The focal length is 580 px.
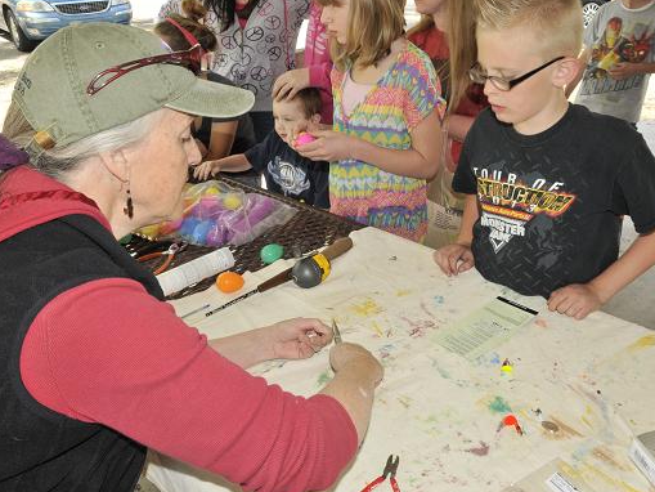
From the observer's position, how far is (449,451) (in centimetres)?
104

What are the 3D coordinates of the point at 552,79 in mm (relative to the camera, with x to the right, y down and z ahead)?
(591, -437, 1484)

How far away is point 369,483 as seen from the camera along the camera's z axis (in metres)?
0.99

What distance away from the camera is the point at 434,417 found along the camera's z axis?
112cm

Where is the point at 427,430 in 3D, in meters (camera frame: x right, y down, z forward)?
(0.19, 0.35, 1.09)

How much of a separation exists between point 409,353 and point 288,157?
139 centimetres

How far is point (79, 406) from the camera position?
808mm

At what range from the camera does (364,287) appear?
1559mm

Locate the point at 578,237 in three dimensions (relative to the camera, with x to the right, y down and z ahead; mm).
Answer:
(674, -22, 1521)

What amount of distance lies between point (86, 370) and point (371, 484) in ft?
1.68

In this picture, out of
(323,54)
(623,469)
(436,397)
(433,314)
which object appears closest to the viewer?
(623,469)

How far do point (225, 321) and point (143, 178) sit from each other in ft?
1.76

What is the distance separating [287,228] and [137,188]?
0.88 metres

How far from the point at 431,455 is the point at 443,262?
68cm

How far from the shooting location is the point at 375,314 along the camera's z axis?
1449mm

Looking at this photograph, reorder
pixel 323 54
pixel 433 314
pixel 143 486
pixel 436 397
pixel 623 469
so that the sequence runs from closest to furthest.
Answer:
pixel 623 469
pixel 436 397
pixel 433 314
pixel 143 486
pixel 323 54

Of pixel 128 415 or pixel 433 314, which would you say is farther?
pixel 433 314

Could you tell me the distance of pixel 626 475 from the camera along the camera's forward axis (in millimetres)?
978

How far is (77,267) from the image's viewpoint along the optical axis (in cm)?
82

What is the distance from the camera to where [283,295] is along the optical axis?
1554mm

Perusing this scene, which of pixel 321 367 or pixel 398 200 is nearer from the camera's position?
pixel 321 367

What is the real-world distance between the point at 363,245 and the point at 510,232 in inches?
16.9
